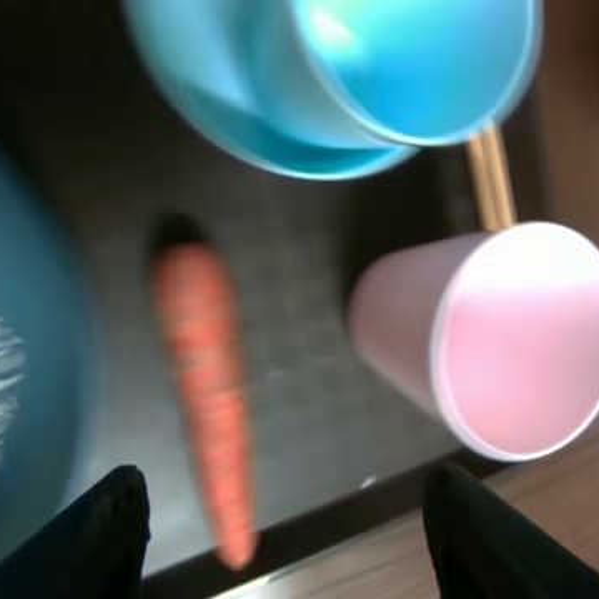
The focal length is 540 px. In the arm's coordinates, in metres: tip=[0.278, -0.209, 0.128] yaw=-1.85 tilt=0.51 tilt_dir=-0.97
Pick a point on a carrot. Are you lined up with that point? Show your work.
Carrot: pixel (195, 297)
Spot straight below the gripper: (182, 371)
Error right in the image ~ 0.003 m
Error up in the image ~ 0.028 m
Image right, in the arm's axes = (cos(yaw), sin(yaw)) = (cos(-1.85), sin(-1.85)) = (-0.276, -0.961)
Image up, in the arm's axes = (-sin(yaw), cos(yaw)) = (0.961, -0.276)
Move = error right * image right + error up * image up = 0.003 * (-0.276, -0.961) + 0.028 * (0.961, -0.276) = (0.026, -0.011) m
Target = tip + move = (0.278, -0.209) + (0.026, -0.011) = (0.304, -0.220) m
Distance to move = sqrt(0.026**2 + (-0.011)**2) = 0.028 m
Lined up (within 0.02 m)? 0.028 >= 0.02, so no
